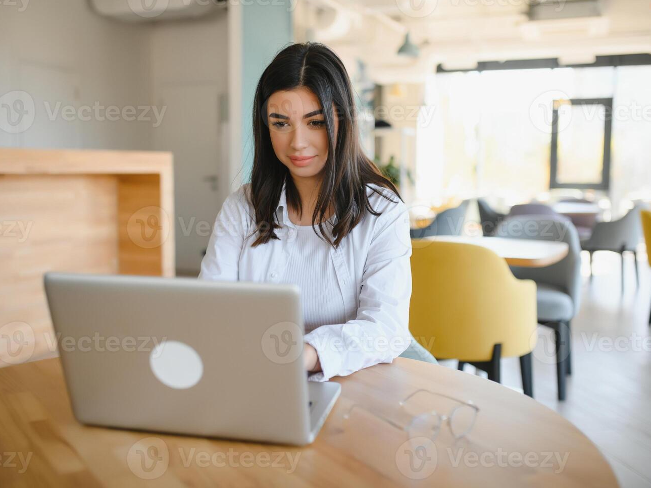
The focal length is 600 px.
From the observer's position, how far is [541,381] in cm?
353

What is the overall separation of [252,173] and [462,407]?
37.7 inches

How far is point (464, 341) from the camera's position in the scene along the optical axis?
257cm

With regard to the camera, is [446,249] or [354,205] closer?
[354,205]

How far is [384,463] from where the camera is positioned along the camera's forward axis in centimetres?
87

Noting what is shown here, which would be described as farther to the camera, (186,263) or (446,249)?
(186,263)

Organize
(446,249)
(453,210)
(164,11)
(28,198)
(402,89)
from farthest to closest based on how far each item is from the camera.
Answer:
1. (402,89)
2. (164,11)
3. (453,210)
4. (28,198)
5. (446,249)

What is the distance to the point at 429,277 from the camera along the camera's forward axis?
2.58m

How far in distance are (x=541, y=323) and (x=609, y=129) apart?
6789 mm

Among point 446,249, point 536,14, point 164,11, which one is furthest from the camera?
point 536,14

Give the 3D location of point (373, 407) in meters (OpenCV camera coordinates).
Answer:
(0.08, 0.29, 1.05)

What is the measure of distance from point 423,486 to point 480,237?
10.0ft

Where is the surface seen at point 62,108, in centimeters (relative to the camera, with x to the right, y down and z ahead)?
(-271, -140, 617)

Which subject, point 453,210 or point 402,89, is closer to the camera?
point 453,210

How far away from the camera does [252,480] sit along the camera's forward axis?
824mm

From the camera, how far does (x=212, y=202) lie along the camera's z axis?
694cm

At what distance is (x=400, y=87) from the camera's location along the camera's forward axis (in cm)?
978

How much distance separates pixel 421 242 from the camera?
2574 mm

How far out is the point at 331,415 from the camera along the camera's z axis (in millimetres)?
1019

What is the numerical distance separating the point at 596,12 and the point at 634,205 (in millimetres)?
2591

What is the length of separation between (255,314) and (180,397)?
196 mm

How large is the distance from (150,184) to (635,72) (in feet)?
25.2

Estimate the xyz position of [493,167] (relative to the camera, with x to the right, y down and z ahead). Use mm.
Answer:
(2748, -1255, 9847)
